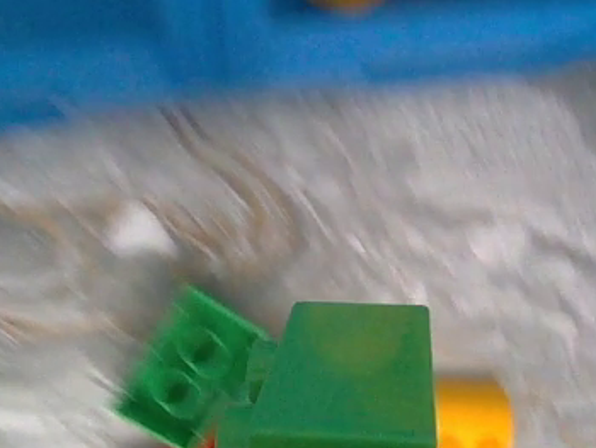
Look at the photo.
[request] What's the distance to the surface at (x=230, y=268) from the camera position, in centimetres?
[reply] ~23.9 cm
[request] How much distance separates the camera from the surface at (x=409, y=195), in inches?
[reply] ~9.8 in
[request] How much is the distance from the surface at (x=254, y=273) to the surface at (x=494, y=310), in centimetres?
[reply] ~9.3 cm
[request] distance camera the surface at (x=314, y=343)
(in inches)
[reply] ~3.4 in
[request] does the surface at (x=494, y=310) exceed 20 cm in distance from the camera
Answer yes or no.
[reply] yes
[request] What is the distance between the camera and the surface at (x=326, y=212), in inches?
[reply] ~9.6 in
